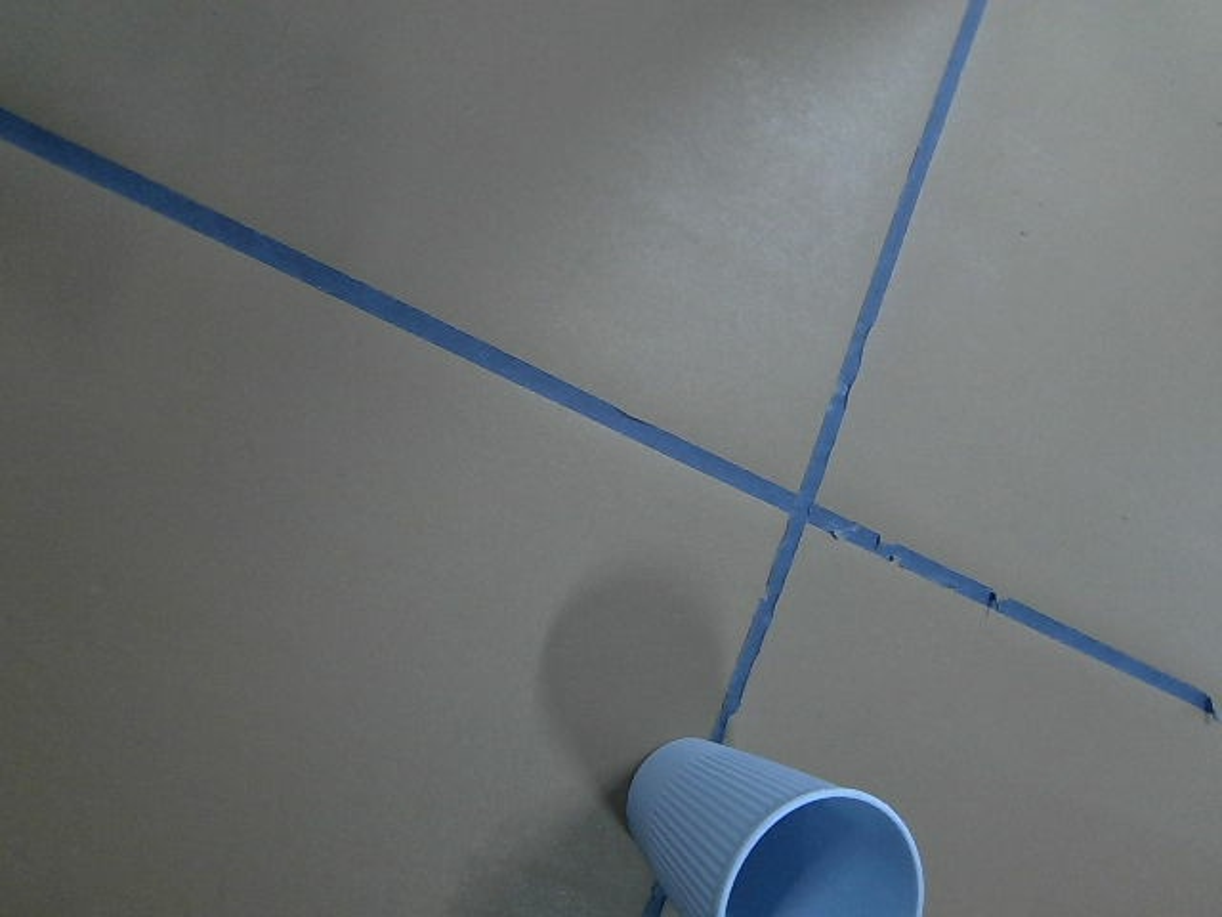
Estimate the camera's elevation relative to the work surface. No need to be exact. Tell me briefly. It's 14 inches up.
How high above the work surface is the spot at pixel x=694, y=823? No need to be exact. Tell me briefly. It's 3 inches up.
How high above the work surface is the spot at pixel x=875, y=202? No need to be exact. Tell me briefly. Its height is 0 inches.
